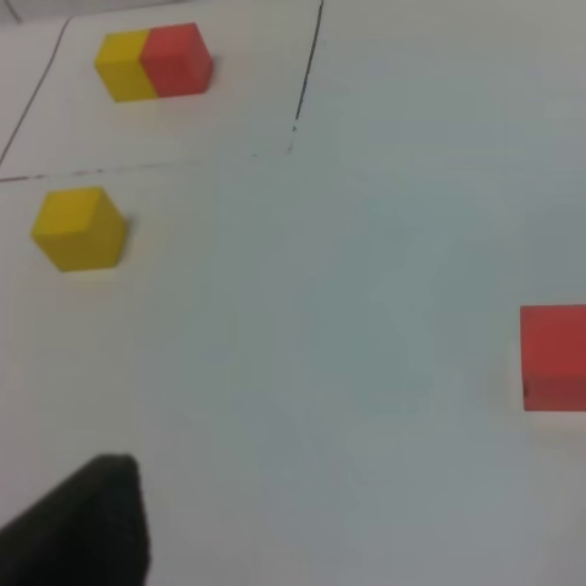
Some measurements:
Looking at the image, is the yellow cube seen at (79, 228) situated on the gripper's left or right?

left

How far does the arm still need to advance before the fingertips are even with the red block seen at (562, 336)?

0.221 meters

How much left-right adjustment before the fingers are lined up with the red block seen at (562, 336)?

right 0.096 meters

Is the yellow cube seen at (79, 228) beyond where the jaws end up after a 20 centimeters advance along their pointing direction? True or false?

true

